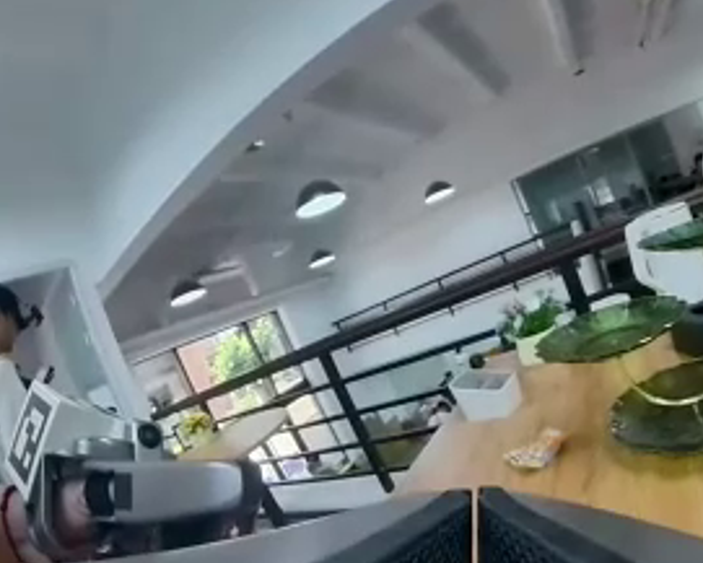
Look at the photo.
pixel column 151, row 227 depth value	278 centimeters.
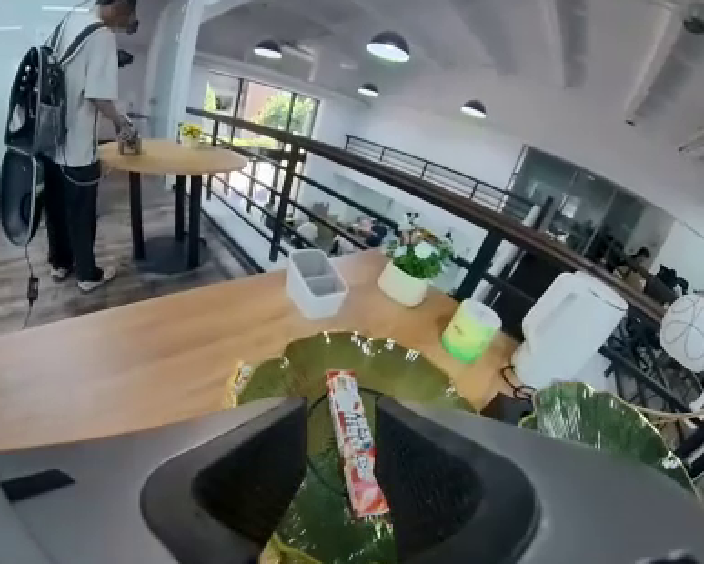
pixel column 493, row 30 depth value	302 centimeters.
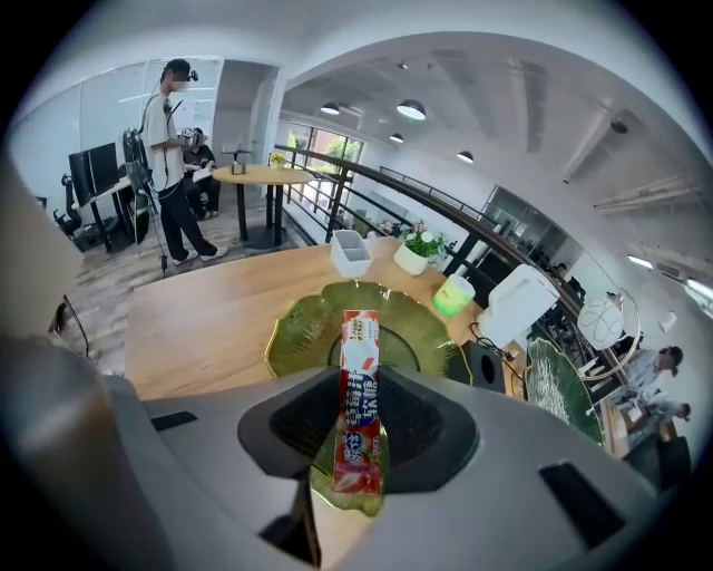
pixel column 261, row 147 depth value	228 centimeters.
